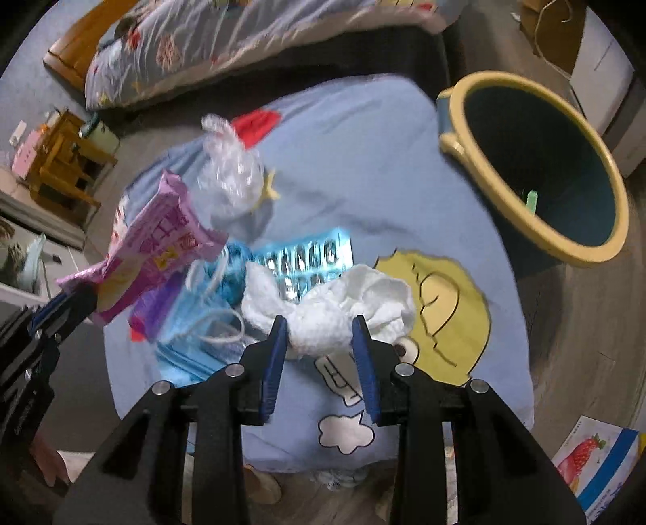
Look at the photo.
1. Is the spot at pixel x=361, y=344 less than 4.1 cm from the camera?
Nope
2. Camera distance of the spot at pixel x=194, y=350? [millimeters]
Close to 163 mm.
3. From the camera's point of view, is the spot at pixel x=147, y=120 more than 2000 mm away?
Nope
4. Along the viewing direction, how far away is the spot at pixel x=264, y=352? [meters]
0.090 m, roughly.
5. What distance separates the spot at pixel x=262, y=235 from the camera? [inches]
Its depth is about 9.3 in.
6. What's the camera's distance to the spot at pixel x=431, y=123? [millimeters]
Around 214 mm.
